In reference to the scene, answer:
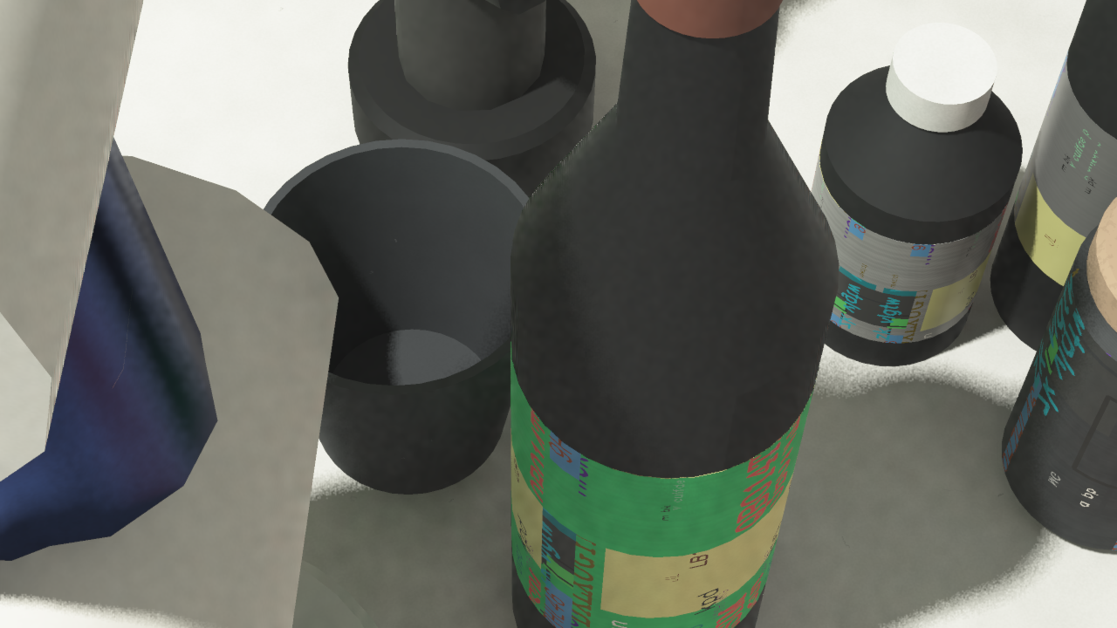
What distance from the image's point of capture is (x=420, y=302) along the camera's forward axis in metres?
0.67

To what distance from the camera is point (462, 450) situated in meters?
0.63

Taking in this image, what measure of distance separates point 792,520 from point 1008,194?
0.398 feet

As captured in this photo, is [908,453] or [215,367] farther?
[908,453]

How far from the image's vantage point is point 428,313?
675 millimetres

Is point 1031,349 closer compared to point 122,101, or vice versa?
point 1031,349

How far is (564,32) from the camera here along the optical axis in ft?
2.33

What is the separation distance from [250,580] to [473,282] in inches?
9.99

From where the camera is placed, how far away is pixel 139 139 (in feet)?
2.38

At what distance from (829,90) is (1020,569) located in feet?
0.63

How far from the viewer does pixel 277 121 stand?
73.1cm

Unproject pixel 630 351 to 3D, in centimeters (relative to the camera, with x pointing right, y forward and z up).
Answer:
(1.6, 45.4, -0.8)

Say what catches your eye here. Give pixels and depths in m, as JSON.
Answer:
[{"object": "cup", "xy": [411, 306], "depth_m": 0.673}]

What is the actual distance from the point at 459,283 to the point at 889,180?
14.1 centimetres

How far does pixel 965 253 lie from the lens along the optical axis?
0.63m

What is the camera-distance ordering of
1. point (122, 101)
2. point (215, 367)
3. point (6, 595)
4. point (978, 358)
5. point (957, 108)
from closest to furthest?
point (6, 595) → point (215, 367) → point (957, 108) → point (978, 358) → point (122, 101)

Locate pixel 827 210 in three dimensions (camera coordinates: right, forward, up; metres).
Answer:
(0.083, 0.637, 0.032)

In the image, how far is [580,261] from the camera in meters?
0.45
